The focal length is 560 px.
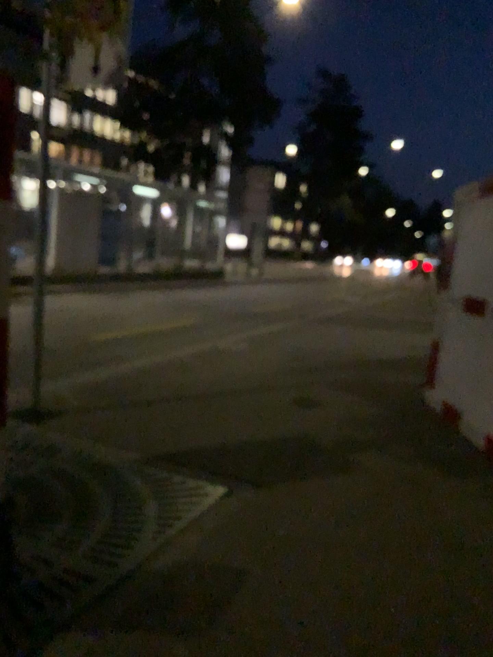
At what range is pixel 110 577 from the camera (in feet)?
7.49

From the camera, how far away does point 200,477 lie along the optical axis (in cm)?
332

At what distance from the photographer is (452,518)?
3039mm

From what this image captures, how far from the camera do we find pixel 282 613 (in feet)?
6.98

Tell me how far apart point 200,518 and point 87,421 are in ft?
5.16

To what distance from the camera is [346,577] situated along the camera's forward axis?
2.40 meters

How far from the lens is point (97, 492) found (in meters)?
3.01

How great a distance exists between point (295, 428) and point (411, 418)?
47.4 inches

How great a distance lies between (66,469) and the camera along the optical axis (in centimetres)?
321

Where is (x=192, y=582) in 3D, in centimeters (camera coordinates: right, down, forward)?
(-21, 106, 227)

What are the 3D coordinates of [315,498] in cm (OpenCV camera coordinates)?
(40, 100, 316)

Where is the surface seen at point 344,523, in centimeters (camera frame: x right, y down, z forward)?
(51, 104, 288)

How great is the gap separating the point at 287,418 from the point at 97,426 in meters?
1.55

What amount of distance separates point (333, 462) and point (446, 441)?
1.18 meters

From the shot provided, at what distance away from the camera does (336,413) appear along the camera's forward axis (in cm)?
493

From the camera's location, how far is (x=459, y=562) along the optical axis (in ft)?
8.57
